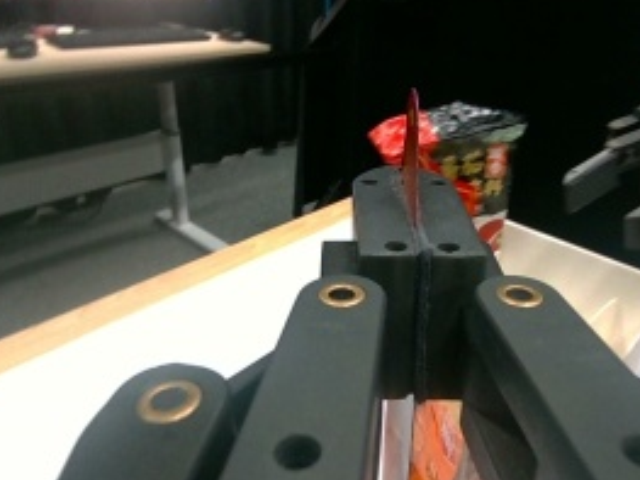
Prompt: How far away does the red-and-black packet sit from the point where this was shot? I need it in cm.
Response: approx. 47.5 cm

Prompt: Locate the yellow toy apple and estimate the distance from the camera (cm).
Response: This photo doesn't show any yellow toy apple.

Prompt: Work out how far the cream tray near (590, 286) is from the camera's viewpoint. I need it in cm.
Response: approx. 46.8 cm

